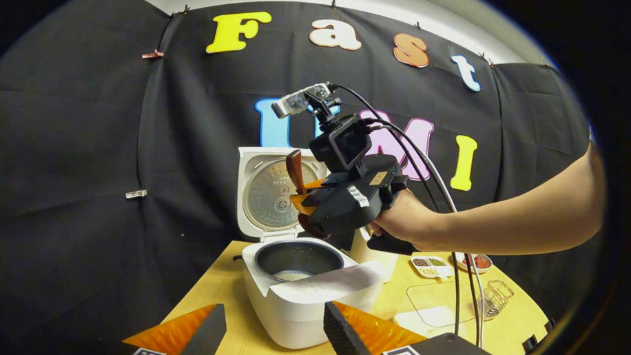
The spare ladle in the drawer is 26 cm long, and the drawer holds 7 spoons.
Input: Depth of the surface at (244,327) from the viewer? Roughly is fine.
Output: The surface at (244,327) has a depth from the camera of 35 cm.
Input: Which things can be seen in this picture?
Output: Rice cooker, hand-held gripper, arm, cables, table, dishes, colorful letters, black cloth
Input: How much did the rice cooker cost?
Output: The photo can't tell us that.
Input: Between the dark pot at (298,269) and the surface at (231,80), which is further from where the shot was taken?
Output: Of the surface at (231,80) and the dark pot at (298,269), the one farther from the camera is the surface at (231,80).
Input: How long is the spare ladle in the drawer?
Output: 26 cm
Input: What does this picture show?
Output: A person's arm holds a black and orange gripper device near an open white appliance on a table, with colorful letters on a black cloth behind.
Input: The surface at (122,128) — depth? Roughly is fine.
Output: Measured from the camera, the surface at (122,128) is 60 cm away.
